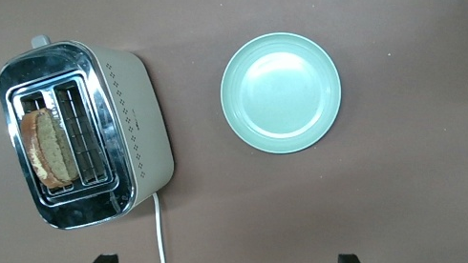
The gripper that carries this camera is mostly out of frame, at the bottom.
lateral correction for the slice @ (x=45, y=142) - 9.9 inches left.
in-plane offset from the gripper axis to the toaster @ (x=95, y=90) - 7.7 inches left, 3.0 inches up.
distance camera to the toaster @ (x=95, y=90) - 18.9 inches.
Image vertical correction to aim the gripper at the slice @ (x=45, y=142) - Up.
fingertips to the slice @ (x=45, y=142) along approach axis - 11.9 inches.
